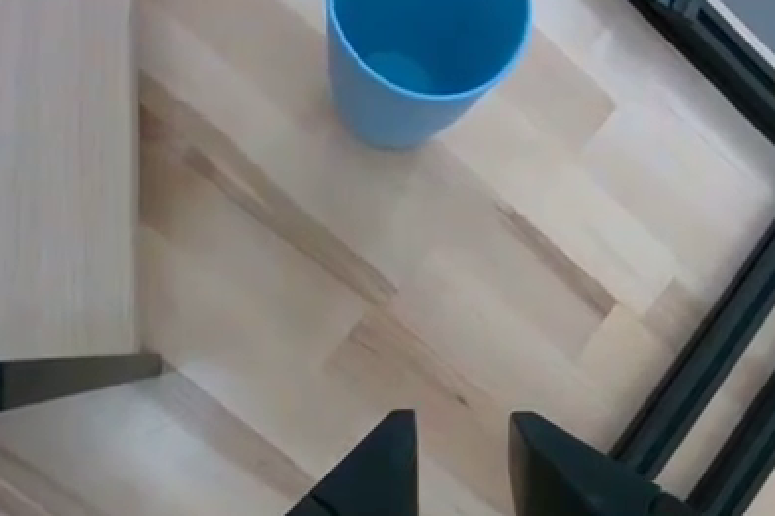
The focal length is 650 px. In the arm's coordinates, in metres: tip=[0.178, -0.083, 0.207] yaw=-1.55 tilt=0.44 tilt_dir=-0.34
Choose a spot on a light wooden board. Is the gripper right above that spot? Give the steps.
Light wooden board: pixel (481, 277)
Going straight down, the gripper lands at: (368, 384)
Error right in the image ≈ 0.059 m
Error up in the image ≈ 0.057 m
Image right, in the arm's axes = (cos(yaw), sin(yaw)) = (cos(-1.55), sin(-1.55)) = (0.021, -1.000)
Image up, in the arm's axes = (-sin(yaw), cos(yaw)) = (1.000, 0.021)
Move = error right × image right + error up × image up = 0.059 × (0.021, -1.000) + 0.057 × (1.000, 0.021) = (0.058, -0.058) m
Target = tip + move = (0.178, -0.083) + (0.058, -0.058) = (0.236, -0.141) m
Distance to move = √(0.058² + (-0.058)²) = 0.082 m
Lined up (within 0.02 m)? 0.082 ≥ 0.02, so no
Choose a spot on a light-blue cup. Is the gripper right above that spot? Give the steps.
Light-blue cup: pixel (428, 30)
Going straight down, the gripper lands at: (368, 384)
Error right in the image ≈ 0.025 m
Error up in the image ≈ 0.175 m
Image right, in the arm's axes = (cos(yaw), sin(yaw)) = (cos(-1.55), sin(-1.55)) = (0.021, -1.000)
Image up, in the arm's axes = (-sin(yaw), cos(yaw)) = (1.000, 0.021)
Move = error right × image right + error up × image up = 0.025 × (0.021, -1.000) + 0.175 × (1.000, 0.021) = (0.176, -0.021) m
Target = tip + move = (0.178, -0.083) + (0.176, -0.021) = (0.354, -0.104) m
Distance to move = √(0.176² + (-0.021)²) = 0.177 m
Lined up (within 0.02 m)? 0.177 ≥ 0.02, so no
